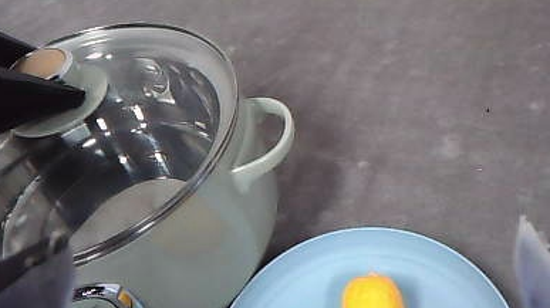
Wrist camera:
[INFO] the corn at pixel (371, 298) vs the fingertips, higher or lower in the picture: Lower
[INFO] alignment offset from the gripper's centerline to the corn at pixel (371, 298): Right by 1.8 in, down by 7.1 in
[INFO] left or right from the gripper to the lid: Left
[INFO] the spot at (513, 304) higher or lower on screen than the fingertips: Lower
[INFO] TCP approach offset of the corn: 9.0 in
